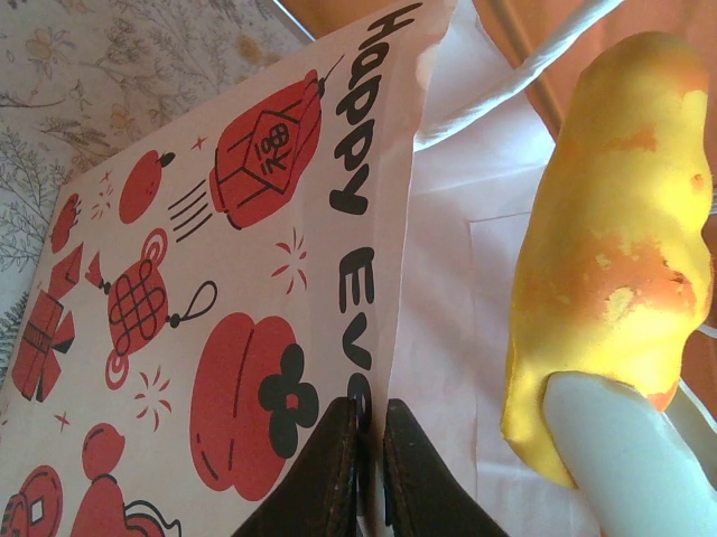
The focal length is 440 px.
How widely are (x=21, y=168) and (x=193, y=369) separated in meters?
0.209

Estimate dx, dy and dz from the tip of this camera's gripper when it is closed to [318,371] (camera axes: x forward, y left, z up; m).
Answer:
(0.009, 0.011, 0.008)

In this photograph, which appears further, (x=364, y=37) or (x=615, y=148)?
(x=364, y=37)

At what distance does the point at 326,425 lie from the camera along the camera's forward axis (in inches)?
3.00

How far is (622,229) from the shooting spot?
0.106 metres

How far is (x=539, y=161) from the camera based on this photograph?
7.75 inches

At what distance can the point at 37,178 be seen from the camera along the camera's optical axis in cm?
26.0

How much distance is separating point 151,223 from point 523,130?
0.155 metres

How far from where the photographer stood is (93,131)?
0.950 feet

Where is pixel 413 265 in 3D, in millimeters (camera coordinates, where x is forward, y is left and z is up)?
(231, -29, 1)

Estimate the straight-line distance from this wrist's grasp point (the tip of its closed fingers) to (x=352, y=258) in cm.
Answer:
3.6

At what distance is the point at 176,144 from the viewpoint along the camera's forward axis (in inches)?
7.28

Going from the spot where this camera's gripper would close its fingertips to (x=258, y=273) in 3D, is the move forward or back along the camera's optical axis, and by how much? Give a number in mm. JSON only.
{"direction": "forward", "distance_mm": 33}

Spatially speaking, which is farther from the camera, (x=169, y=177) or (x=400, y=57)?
(x=169, y=177)

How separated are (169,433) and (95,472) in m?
0.045

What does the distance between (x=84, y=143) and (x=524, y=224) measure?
277 mm

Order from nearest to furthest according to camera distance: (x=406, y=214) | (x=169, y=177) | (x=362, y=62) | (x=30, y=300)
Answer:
(x=406, y=214), (x=362, y=62), (x=169, y=177), (x=30, y=300)

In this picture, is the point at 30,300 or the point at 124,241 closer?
the point at 124,241

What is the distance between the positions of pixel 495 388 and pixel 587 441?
0.286 ft

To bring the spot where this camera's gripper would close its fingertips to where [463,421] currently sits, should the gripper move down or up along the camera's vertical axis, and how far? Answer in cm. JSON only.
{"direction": "down", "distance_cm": 3.9}

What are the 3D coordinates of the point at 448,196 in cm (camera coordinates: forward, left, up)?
(22.4, -4.6, 3.6)

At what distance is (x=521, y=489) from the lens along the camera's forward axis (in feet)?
0.602

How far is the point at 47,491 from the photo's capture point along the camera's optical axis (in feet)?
0.562

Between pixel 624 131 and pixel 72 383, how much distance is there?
216 millimetres

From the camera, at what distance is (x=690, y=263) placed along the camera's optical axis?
0.102 metres

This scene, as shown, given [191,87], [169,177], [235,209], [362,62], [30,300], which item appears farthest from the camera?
[191,87]

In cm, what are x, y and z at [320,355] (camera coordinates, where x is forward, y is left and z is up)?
(10.5, 0.9, -2.1)
